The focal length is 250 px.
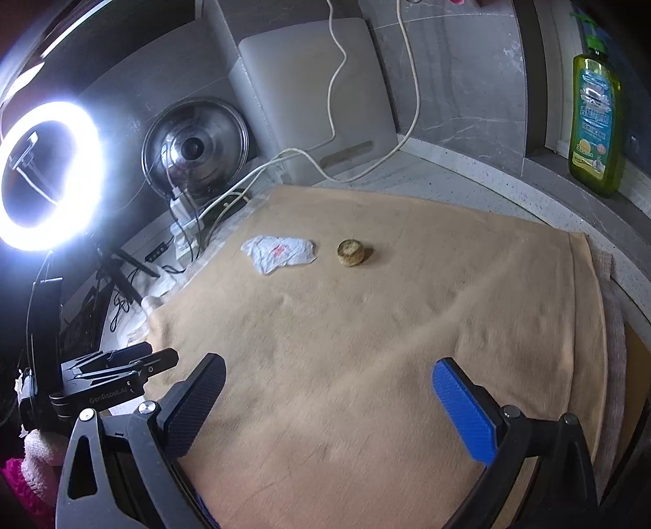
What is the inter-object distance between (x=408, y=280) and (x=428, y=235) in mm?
85

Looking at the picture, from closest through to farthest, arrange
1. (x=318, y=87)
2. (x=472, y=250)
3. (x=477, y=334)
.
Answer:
(x=477, y=334), (x=472, y=250), (x=318, y=87)

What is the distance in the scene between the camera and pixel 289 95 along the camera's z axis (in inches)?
15.03

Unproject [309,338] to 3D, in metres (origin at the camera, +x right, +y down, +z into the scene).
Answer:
(-0.019, 0.058, 0.265)

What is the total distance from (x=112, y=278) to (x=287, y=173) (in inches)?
17.17

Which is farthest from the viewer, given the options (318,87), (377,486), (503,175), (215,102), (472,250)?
(215,102)

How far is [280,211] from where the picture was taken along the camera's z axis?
1.499 feet

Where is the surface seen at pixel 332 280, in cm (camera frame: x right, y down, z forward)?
(0.6, -0.5, 31.2)

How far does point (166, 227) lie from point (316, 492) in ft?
2.532

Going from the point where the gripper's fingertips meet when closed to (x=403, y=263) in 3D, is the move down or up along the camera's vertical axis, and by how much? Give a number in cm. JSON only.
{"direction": "up", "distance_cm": 6.1}

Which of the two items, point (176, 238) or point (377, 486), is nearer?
point (377, 486)

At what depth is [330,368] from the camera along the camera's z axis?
23.4 cm

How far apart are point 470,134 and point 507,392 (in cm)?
43.0

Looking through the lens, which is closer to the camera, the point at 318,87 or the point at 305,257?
the point at 305,257

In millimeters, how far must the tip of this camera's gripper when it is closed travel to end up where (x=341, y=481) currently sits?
122

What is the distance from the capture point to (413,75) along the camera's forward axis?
1.181 feet

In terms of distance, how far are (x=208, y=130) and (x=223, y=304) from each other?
50.9cm

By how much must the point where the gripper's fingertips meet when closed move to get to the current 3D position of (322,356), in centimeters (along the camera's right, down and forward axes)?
(-0.6, 3.6, 11.7)

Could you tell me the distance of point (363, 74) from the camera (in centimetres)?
39.8

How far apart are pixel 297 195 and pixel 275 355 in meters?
0.324

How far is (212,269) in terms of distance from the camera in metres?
0.403

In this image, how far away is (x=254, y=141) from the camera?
0.616 meters

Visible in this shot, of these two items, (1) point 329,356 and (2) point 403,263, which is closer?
(1) point 329,356

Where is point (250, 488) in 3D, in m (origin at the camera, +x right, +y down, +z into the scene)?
(-0.067, 0.178, 0.159)

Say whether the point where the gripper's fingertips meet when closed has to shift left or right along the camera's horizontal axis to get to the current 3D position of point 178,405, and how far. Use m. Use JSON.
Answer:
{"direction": "left", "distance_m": 0.054}

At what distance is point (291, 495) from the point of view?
15.1 cm

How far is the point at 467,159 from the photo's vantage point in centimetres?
38.2
